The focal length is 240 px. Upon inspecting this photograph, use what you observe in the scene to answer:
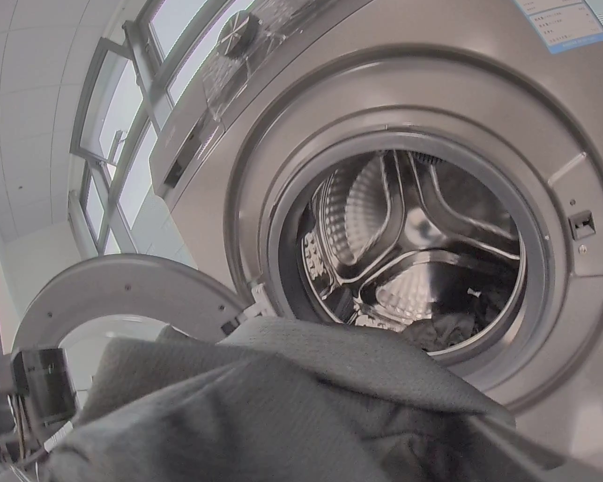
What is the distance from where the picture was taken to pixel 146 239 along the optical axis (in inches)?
85.79

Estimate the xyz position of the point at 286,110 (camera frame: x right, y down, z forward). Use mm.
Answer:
(-18, -136, 245)

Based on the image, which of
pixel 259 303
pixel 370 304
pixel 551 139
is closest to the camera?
pixel 551 139

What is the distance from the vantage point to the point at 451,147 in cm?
16.7

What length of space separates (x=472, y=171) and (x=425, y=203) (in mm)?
293

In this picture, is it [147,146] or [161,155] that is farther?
[147,146]

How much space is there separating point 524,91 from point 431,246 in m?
0.370

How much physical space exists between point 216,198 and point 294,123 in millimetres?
151

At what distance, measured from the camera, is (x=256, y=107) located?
25.4 cm

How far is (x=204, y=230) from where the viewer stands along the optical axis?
1.215 feet

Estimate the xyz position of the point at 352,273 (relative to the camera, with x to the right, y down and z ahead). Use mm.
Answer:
(126, 82, 597)

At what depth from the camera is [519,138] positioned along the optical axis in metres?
0.139

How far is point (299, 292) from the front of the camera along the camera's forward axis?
0.348 m

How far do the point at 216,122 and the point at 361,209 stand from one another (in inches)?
14.16

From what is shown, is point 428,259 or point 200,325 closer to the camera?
point 200,325

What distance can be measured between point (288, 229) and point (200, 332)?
0.178 metres

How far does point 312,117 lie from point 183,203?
0.252 m

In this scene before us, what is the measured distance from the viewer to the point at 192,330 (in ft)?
0.976

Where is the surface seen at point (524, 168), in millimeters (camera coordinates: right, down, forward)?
(171, -66, 142)

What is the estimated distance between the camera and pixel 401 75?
17.7cm

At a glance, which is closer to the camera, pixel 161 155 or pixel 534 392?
pixel 534 392

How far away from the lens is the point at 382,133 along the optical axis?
196mm

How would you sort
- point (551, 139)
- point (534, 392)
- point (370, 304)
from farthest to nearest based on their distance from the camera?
point (370, 304)
point (534, 392)
point (551, 139)
